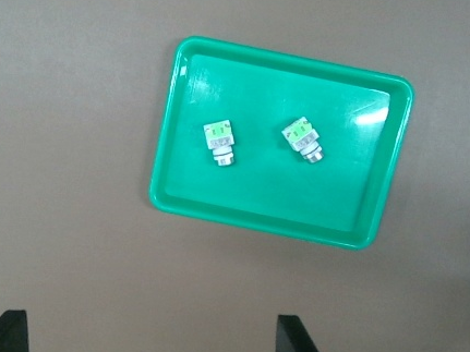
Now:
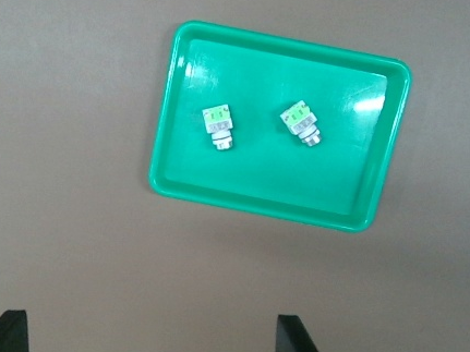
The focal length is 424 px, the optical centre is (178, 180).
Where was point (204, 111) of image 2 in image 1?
[205, 127]
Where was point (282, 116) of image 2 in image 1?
[284, 132]
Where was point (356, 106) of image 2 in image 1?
[358, 122]
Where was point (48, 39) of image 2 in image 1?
[49, 53]
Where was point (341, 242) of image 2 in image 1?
[342, 259]
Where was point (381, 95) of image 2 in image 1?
[383, 112]
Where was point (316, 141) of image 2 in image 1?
[318, 157]
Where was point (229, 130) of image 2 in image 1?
[230, 146]
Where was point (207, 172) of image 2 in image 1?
[208, 188]
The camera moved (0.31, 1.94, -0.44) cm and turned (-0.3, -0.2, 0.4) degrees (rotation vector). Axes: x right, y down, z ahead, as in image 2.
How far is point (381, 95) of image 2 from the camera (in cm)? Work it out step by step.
Match in image 1: (383, 112)
Lens distortion: small
With the camera's turn undone = (383, 112) rotated by (0.3, 0.2, -0.4) degrees = (385, 108)
Parallax in y = 108 - 95 = 13 px
Pixels from centre = 108 - 180 = -72 px
Depth = (focal length × move down - pixels from centre × move ahead) / parallax = (424 × 1.94 - (-72) × (-0.44)) / 13 = (822.56 - 31.68) / 13 = 790.88 / 13 = 60.8 cm
